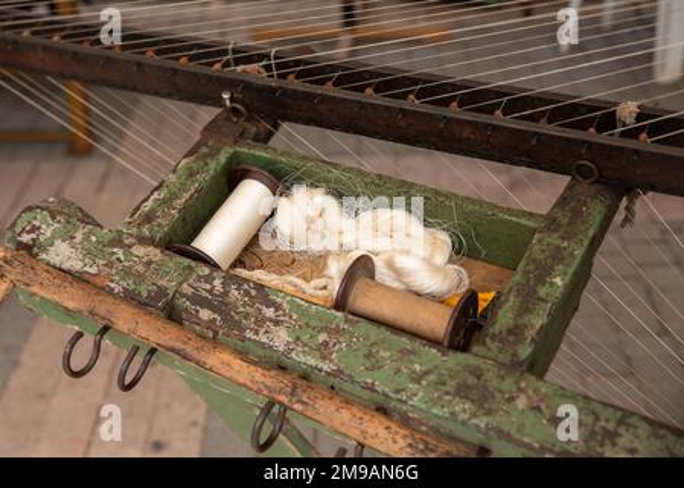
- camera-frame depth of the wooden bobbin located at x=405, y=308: 104.2 cm
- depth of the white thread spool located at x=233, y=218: 116.2 cm
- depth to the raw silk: 115.1 cm
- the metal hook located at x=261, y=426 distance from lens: 103.2 cm
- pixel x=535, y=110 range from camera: 119.9 cm
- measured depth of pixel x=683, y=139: 115.6 cm
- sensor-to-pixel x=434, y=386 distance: 97.7 cm
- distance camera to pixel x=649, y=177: 111.7 cm
